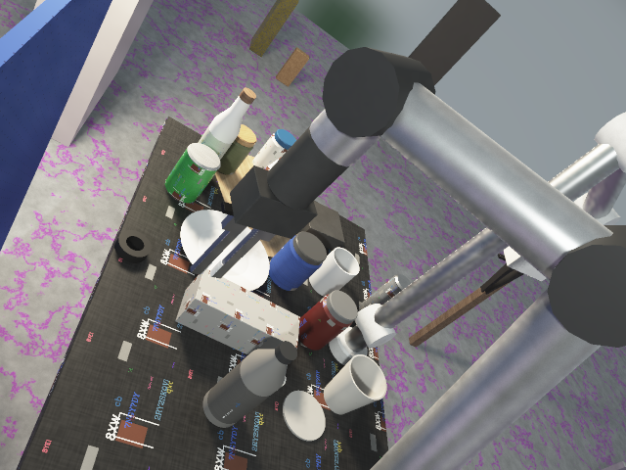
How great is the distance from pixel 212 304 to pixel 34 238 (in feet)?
4.075

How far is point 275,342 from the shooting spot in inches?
35.20

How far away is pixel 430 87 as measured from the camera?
0.484m

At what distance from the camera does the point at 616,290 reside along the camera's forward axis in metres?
0.362

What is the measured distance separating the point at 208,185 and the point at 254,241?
0.574 m

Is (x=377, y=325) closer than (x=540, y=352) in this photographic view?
No

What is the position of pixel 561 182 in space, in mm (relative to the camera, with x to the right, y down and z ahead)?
(391, -82, 806)

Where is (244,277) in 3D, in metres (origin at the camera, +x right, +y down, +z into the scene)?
(-0.138, 0.085, 1.026)

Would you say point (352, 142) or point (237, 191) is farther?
point (237, 191)

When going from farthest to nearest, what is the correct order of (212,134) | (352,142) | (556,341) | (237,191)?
(212,134) > (237,191) > (352,142) > (556,341)

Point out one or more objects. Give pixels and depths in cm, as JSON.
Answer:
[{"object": "box", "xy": [236, 315], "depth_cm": 86.3}, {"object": "mug", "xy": [334, 273], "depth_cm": 111.8}, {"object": "jar", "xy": [274, 148], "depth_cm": 125.8}]

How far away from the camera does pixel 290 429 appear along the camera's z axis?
87.6 centimetres

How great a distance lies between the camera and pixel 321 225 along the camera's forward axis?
126.0 centimetres

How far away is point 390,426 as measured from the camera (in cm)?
229.1

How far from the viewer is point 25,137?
3.011ft

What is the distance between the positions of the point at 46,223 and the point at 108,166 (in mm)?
449

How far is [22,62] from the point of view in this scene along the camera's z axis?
24.26 inches

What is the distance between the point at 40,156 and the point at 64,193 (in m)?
0.775
